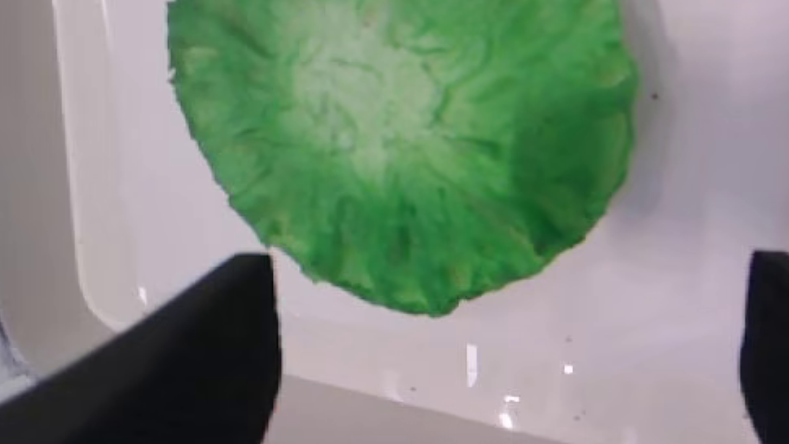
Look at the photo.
the bright green lettuce leaf at (404, 80) horizontal side vs hand:
Left.
Wrist camera up/down from the gripper's centerline toward the bright green lettuce leaf at (404, 80):
Up.
the bright green lettuce leaf at (404, 80) forward offset from the jaw tips along the tool axis:
8 centimeters.
